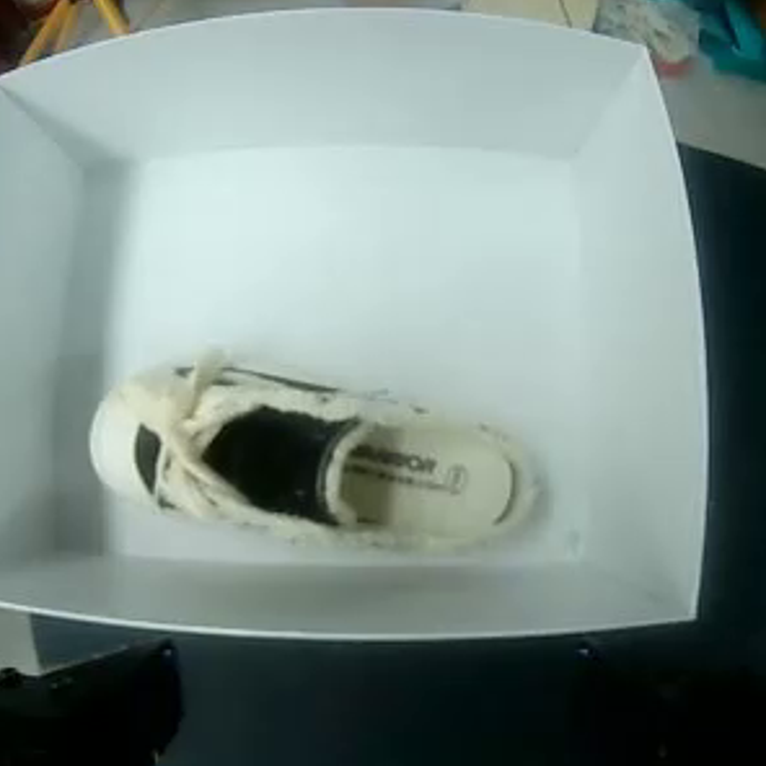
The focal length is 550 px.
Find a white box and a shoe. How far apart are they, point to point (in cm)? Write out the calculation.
White box: pixel (423, 208), depth ≈ 34.3 cm
Shoe: pixel (210, 441), depth ≈ 27.9 cm
Difference in the image plane ≈ 20.0 cm
Depth difference = 34.3 - 27.9 = 6.4 cm
Straight-line distance = √(difference in the image plane² + depth difference²) = √(20.0² + 6.4²) = 21.0 cm
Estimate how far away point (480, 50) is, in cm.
23.2
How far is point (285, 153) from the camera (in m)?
0.345
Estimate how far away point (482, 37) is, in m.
0.220
